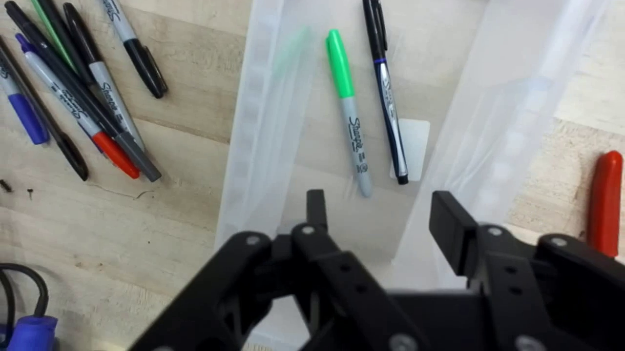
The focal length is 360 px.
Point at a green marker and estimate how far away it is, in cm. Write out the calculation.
Position in the image: (339, 65)
Endpoints: (332, 30), (367, 196)
Size in pixels = sqrt((367 - 332)^2 + (196 - 30)^2) = 170 px
Real size ≈ 13.5 cm
Distance = focal length * real size / size in pixels = 360 * 13.5 / 170 = 28.6 cm
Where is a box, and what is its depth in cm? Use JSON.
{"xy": [485, 54], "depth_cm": 26.3}
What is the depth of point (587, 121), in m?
0.266
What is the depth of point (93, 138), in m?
0.318
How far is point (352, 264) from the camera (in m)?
0.098
